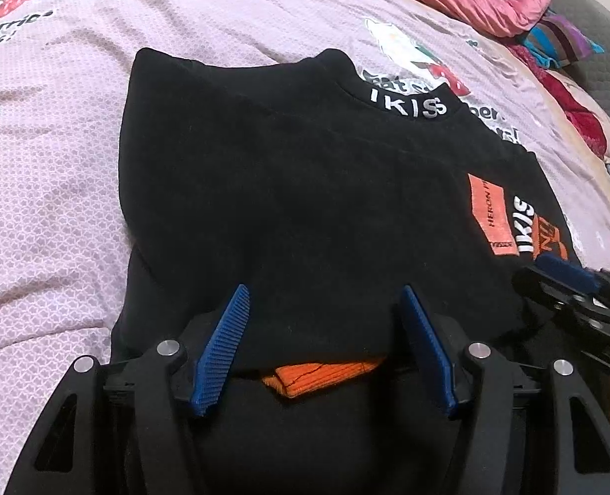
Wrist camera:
Question: depth of the black sweatshirt @ (303, 198)
Answer: 5.9 inches

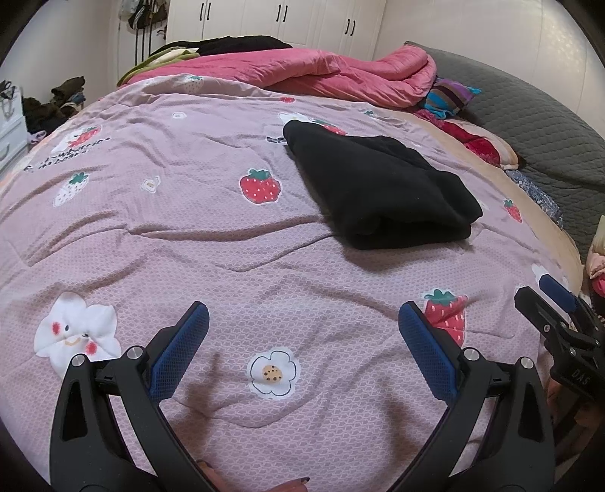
Question: depth of the pink strawberry-print bedspread @ (188, 235)
Answer: 7.8 inches

